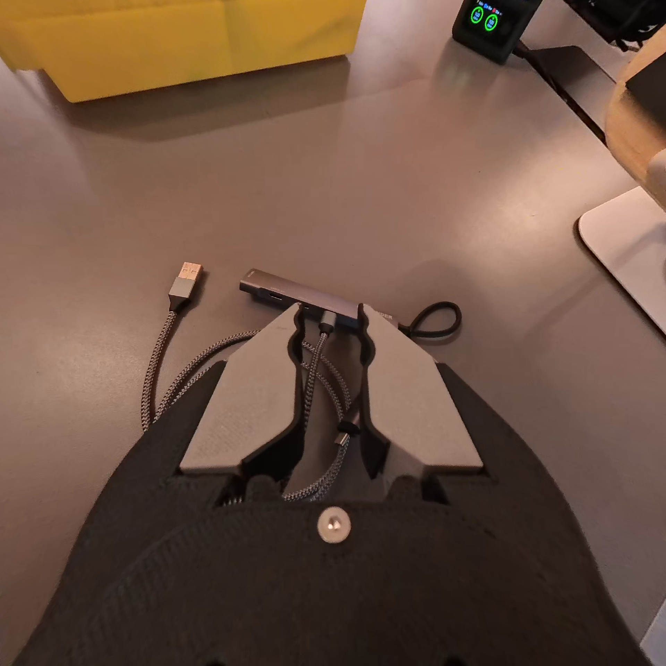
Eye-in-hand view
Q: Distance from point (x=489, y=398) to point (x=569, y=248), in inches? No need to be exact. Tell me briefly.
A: roughly 7in
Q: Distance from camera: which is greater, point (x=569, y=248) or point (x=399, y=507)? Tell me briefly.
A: Point (x=569, y=248) is further away.
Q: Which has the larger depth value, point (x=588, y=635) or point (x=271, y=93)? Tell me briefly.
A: I think point (x=271, y=93).
